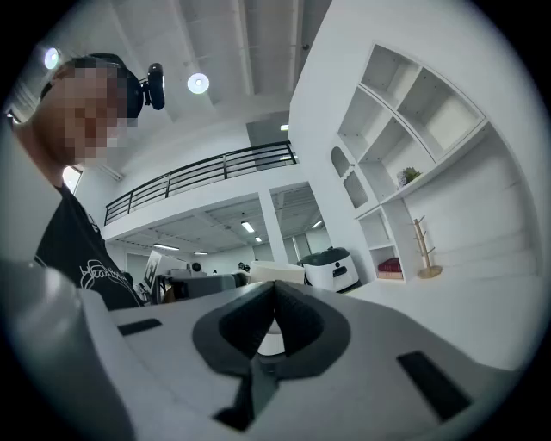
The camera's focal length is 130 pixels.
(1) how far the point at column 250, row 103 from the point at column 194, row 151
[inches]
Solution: 82 inches.
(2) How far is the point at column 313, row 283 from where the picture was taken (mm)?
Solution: 1268 millimeters.
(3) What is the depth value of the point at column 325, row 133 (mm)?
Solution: 1378 millimeters.
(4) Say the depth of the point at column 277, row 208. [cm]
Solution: 344 centimeters.
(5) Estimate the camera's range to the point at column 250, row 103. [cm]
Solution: 292 centimeters.
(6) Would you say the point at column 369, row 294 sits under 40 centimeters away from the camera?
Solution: No.
